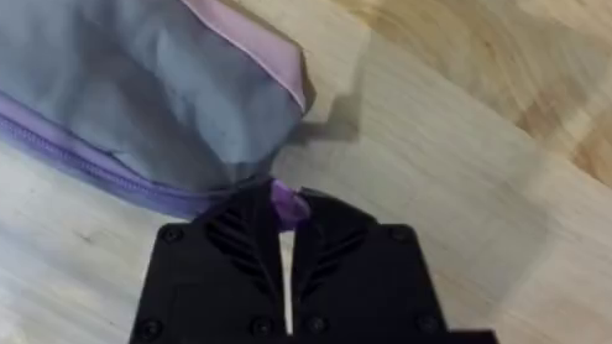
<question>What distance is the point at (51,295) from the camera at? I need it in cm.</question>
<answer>32.2</answer>
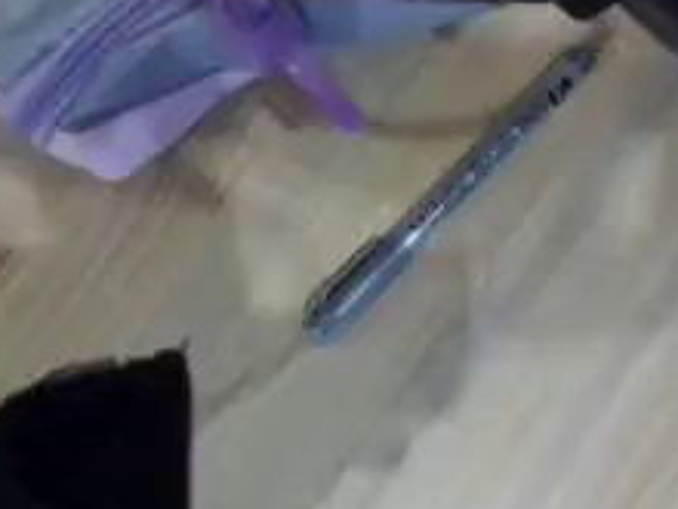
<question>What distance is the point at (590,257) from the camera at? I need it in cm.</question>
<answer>43.1</answer>
